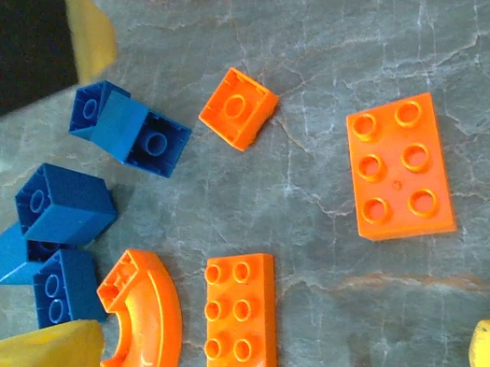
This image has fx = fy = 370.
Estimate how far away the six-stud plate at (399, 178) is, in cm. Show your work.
True size ≈ 3.2 cm
Opposite edges: (352, 178), (443, 161)
Size in the image = √((443 - 352)² + (178 - 161)²) = 93 px
Depth = focal length × true size / size in the image = 370 × 3.2 / 93 = 12.7 cm
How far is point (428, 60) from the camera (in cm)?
15.1
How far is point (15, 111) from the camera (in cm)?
12.1
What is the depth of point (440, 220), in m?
0.118
